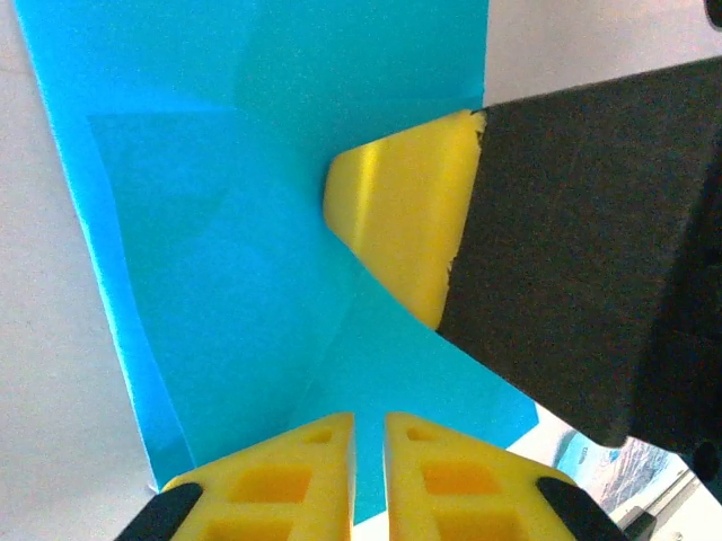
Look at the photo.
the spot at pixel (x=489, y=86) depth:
119 mm.
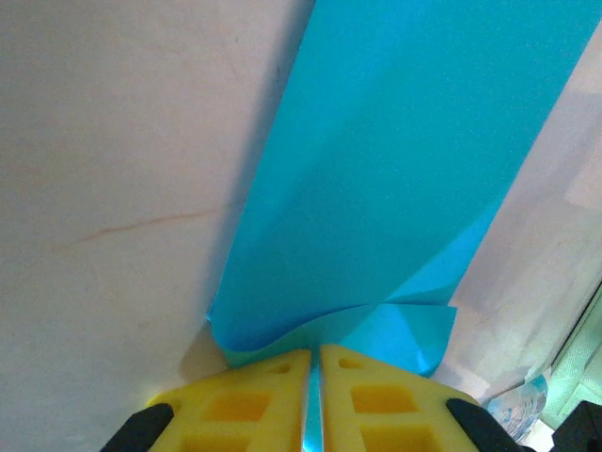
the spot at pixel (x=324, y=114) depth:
66 mm.
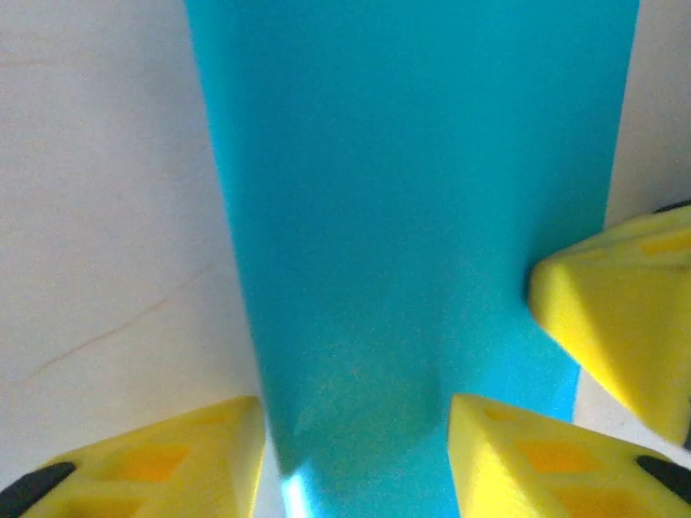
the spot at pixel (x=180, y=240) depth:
76 mm.
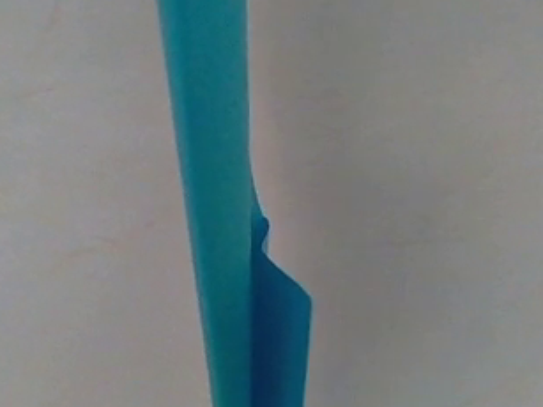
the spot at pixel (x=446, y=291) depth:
184 mm.
